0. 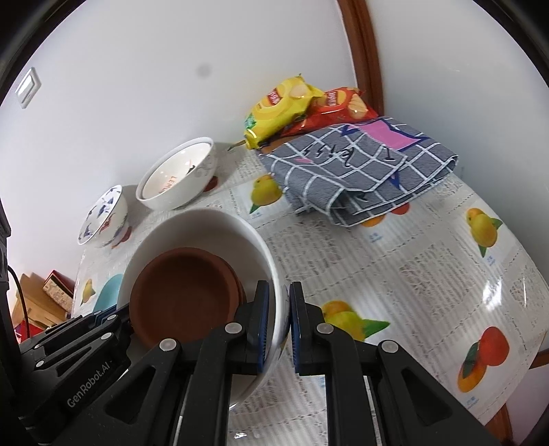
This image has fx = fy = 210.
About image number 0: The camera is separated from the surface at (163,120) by 15 in.
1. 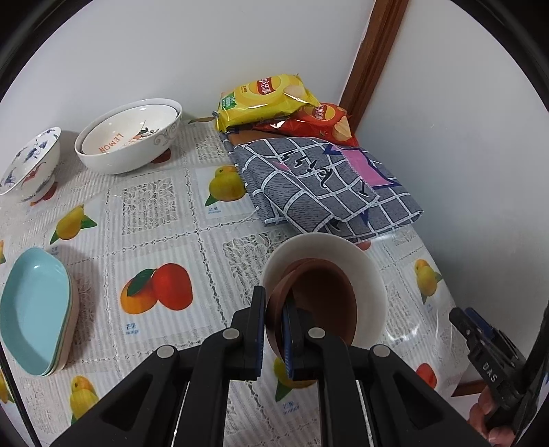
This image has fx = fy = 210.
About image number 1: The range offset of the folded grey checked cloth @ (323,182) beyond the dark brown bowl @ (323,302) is 6 in.
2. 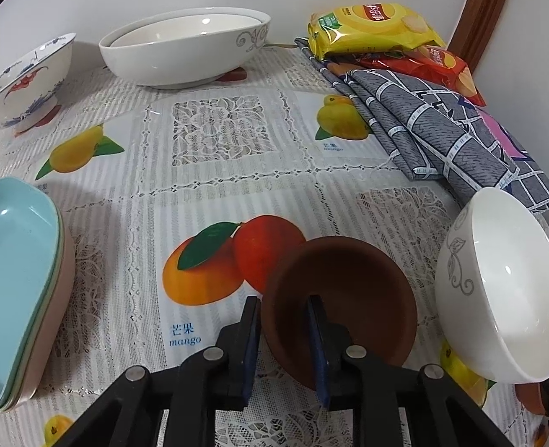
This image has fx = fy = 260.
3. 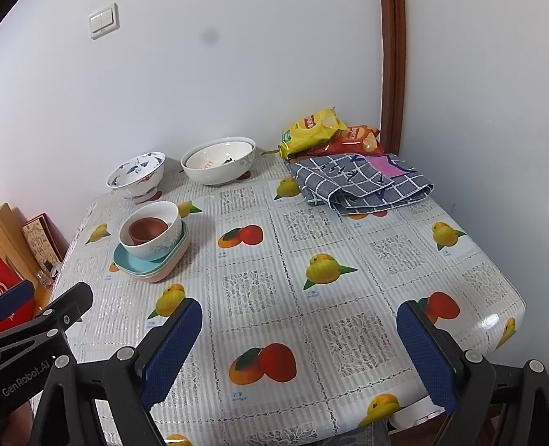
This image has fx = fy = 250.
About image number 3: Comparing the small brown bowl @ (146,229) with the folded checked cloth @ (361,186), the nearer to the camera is the small brown bowl.
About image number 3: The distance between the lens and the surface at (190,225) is 20 in.
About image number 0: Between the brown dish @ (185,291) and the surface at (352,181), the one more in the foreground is the brown dish @ (185,291).
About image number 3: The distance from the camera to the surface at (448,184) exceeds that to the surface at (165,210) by 4 in.
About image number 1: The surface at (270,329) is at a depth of 4 in.
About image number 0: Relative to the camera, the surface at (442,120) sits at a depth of 12 in.
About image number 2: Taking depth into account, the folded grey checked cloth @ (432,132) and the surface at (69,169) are 11 in apart.
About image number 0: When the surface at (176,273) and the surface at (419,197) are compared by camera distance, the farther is the surface at (419,197).
